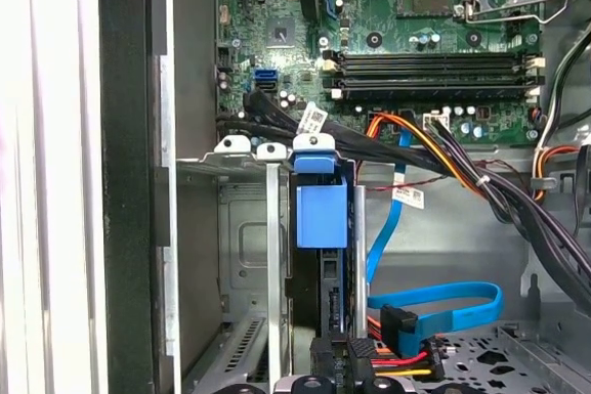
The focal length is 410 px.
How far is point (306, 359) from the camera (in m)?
0.177
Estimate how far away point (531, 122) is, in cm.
30.7
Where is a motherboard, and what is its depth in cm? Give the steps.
Position in the image: (355, 32)
Opposite edges: (217, 44), (539, 48)
Size in the image = sqrt((539 - 217)**2 + (48 - 44)**2) = 322 px
True size ~ 24.4 cm
Distance = focal length * true size / size in the image = 410 * 24.4 / 322 = 31.1 cm
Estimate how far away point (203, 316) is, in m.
0.265
